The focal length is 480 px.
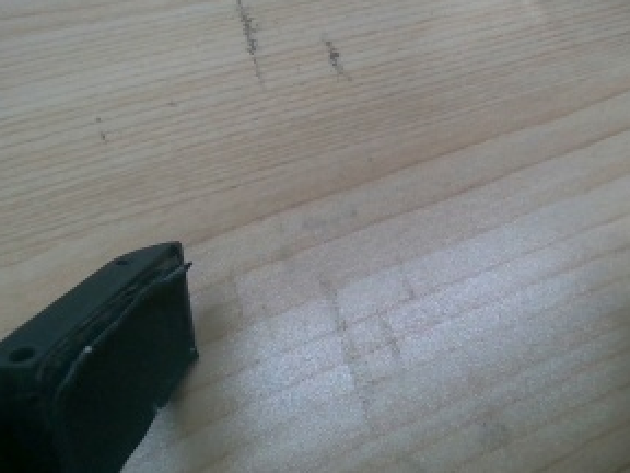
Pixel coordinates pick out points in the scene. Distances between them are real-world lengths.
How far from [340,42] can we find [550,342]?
0.097 m

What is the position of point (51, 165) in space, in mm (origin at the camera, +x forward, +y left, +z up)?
(125, 65, 18)

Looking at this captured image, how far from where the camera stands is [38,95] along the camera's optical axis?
13.6 cm

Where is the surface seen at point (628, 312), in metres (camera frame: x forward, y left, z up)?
(0.093, -0.067, -0.016)

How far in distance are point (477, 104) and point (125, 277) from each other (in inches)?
3.72

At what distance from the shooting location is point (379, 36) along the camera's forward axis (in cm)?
13.4

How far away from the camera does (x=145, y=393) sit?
0.076 metres

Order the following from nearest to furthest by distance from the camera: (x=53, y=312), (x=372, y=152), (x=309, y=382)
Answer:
(x=53, y=312) → (x=309, y=382) → (x=372, y=152)

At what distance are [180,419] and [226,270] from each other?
0.031 m

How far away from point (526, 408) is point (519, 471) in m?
0.011

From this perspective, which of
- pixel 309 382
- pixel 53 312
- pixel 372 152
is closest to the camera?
pixel 53 312

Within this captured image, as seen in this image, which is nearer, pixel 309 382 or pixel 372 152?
pixel 309 382

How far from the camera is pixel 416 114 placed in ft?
0.398

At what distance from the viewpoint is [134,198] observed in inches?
4.67

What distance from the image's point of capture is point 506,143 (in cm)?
11.5

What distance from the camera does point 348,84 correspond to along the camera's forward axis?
0.419 feet

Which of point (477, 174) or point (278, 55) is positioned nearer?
point (477, 174)

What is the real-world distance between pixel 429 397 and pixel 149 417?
0.164 ft

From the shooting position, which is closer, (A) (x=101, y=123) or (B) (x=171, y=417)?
(B) (x=171, y=417)

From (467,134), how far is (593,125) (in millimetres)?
34

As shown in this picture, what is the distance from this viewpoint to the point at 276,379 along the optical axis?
9.6cm

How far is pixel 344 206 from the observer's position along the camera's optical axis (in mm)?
112

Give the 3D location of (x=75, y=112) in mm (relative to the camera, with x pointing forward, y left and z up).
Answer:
(132, 62, 33)
